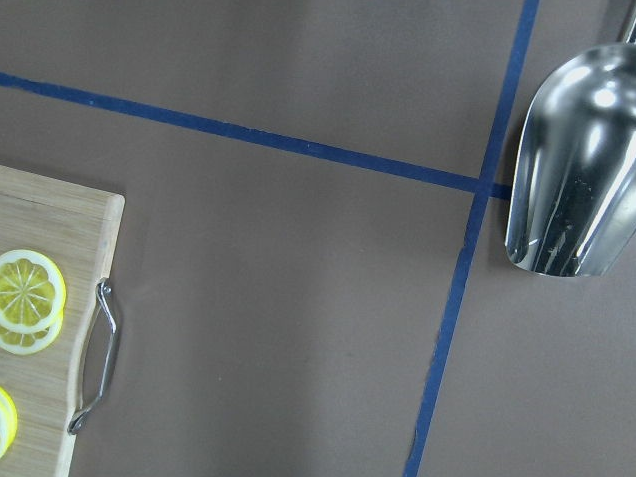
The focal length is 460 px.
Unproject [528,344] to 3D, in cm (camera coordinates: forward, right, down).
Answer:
(32.8, 14.9, 7.5)

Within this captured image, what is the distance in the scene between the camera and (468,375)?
1.088ft

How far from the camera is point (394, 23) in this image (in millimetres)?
320

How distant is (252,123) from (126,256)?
13.6 centimetres

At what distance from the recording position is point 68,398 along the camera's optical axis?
1.106 feet

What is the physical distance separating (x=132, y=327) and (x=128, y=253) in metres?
0.056

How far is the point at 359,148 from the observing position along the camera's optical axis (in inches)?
12.89

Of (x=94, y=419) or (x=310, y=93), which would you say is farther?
(x=94, y=419)

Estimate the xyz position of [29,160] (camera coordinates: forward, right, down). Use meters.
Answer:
(0.344, -0.215, -0.058)

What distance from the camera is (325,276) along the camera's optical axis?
1.099 ft

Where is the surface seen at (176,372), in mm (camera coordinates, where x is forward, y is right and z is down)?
(347, -106, 100)

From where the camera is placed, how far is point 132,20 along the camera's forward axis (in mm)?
333

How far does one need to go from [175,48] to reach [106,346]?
22.5 cm

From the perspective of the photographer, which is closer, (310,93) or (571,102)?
(571,102)

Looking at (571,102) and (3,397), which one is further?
(3,397)

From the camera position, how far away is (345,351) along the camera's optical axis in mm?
337

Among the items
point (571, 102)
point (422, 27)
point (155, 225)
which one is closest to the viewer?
point (571, 102)

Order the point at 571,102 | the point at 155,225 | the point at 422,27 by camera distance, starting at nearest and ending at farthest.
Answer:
the point at 571,102 < the point at 422,27 < the point at 155,225

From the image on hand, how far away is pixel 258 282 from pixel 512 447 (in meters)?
0.219

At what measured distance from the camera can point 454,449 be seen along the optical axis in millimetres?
336

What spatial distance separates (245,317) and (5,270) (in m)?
0.172

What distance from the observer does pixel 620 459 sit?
0.328m

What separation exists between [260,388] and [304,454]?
0.059 meters
